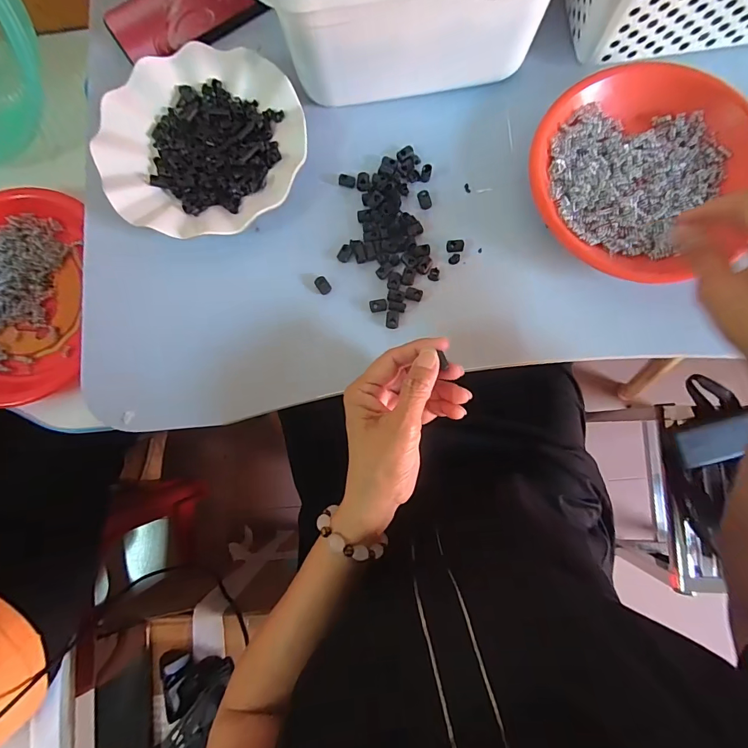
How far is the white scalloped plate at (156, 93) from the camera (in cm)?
37.0
